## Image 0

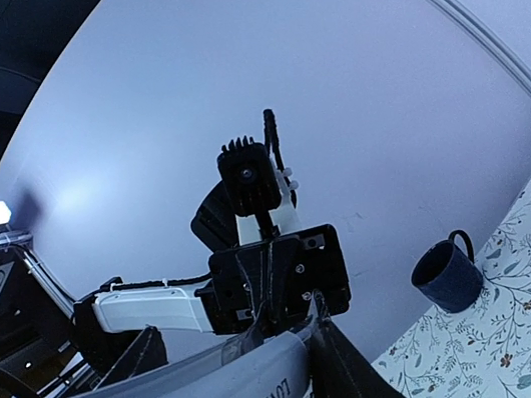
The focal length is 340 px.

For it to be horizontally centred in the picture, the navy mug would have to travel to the left.
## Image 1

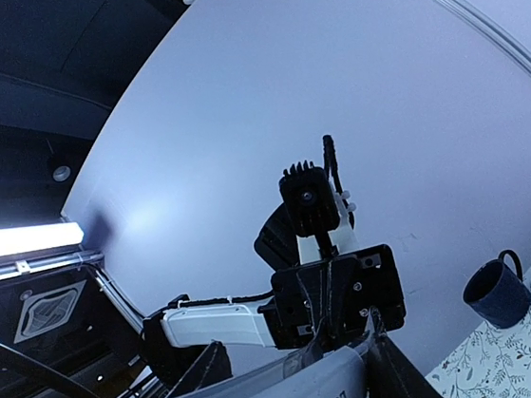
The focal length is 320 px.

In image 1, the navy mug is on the right.
